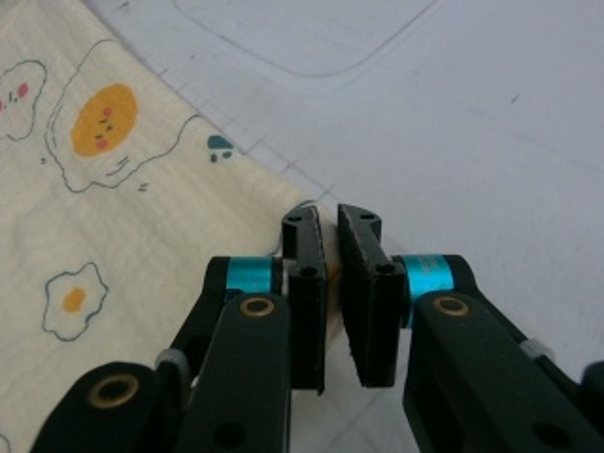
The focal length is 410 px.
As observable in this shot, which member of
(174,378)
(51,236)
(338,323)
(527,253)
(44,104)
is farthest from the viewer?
(44,104)

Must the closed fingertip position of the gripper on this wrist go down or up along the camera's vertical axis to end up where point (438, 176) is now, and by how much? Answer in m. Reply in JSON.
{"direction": "up", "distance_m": 0.023}

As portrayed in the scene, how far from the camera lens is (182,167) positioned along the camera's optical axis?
0.166 meters

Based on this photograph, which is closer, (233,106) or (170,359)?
(170,359)

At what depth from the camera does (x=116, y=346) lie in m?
0.136

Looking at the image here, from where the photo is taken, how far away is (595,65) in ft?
0.491

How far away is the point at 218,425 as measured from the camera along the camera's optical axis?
0.153 ft

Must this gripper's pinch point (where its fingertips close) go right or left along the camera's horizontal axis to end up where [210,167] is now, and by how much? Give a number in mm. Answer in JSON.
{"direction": "left", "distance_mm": 40}

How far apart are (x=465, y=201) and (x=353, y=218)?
57 mm

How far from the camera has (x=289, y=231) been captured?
9.6 centimetres

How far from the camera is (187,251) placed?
144mm

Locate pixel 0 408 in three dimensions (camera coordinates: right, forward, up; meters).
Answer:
(-0.101, 0.133, -0.061)

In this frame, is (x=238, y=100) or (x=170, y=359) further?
(x=238, y=100)

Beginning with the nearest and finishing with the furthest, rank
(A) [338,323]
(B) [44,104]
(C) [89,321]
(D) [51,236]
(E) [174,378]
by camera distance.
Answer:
1. (E) [174,378]
2. (A) [338,323]
3. (C) [89,321]
4. (D) [51,236]
5. (B) [44,104]

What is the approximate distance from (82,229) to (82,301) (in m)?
0.033

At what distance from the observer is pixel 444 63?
0.543 ft

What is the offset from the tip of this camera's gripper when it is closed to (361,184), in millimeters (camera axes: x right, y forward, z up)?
(17, 34, 21)

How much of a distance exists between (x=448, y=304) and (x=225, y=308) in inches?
1.51

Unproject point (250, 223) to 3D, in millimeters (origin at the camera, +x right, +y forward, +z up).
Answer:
(-18, 140, 1)

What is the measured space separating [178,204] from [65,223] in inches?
2.29

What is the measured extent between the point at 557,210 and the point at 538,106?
4.2 centimetres

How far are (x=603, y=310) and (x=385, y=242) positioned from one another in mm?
60

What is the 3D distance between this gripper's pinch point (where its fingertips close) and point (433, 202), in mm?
48

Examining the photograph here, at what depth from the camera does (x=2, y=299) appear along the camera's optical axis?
16.6cm

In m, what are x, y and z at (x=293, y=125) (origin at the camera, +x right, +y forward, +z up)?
(-0.004, 0.166, 0.041)

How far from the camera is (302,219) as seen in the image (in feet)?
0.319

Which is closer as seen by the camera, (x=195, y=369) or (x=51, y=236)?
(x=195, y=369)
